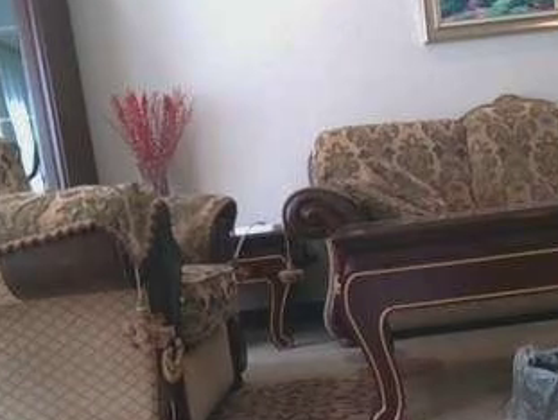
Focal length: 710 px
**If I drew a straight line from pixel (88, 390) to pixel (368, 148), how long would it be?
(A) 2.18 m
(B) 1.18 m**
(A)

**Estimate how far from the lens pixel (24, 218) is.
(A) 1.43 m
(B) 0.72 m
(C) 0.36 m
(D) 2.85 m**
(A)

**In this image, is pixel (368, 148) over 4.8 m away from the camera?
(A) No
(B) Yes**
(A)

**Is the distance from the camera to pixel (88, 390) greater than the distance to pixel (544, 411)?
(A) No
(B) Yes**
(B)

